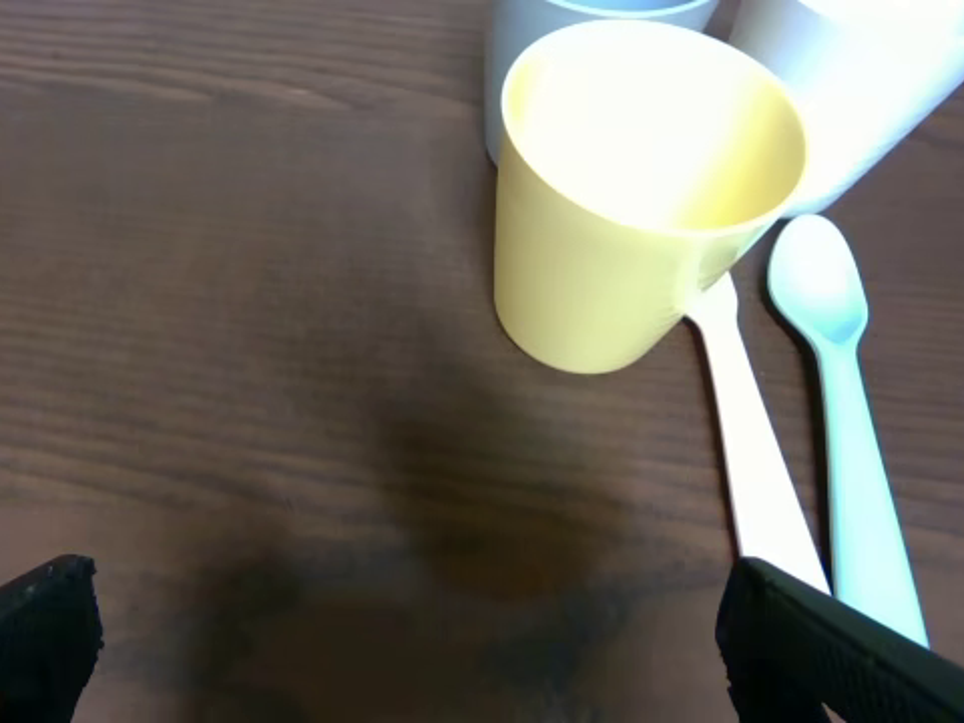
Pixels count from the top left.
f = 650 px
Operator: Estimate how much forward motion is left before the fingertips come level with the teal spoon @ (818, 292).
a) 14.5 cm b) 20.4 cm c) 28.5 cm
Robot: a
Operator: Looking through the gripper camera, what's the vertical distance between the gripper's aim line and the yellow cup @ (651, 161)?
a) 3.9 cm down b) 3.9 cm up
Robot: b
Operator: Which side of the fingers is the teal spoon @ (818, 292) on, and how far over?
a) 14.8 cm to the right b) 14.8 cm to the left
Robot: a
Operator: Quick check: fingertips to the yellow cup @ (651, 161), along the approach axis, how far?
a) 25.8 cm b) 47.5 cm c) 14.1 cm
Robot: c
Operator: Please say if the yellow cup @ (651, 161) is on the left or right of the tool.
a) right b) left
Robot: a
